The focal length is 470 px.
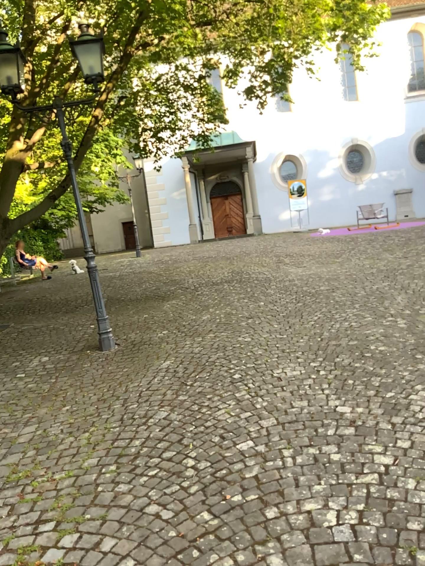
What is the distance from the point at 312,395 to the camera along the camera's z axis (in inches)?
126

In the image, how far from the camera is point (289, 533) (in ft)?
6.20

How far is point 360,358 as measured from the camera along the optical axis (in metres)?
3.77

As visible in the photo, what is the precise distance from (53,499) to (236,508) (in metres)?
1.00

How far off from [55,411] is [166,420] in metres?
1.10

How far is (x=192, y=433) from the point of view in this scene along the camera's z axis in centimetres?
293

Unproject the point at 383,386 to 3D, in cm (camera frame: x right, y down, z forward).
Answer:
(115, 74, 313)

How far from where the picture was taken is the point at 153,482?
2436 mm

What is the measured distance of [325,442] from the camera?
253 cm

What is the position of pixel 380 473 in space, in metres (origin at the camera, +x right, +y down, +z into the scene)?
(0.79, 0.91, 2.17)

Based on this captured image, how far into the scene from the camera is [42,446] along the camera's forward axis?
3102 millimetres

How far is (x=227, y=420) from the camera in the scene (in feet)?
9.96

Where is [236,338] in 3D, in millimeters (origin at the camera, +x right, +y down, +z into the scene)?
(270, 657, 4992)

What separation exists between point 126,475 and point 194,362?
6.32 feet

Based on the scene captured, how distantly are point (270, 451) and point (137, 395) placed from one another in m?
1.56

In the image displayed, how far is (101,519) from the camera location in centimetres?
219
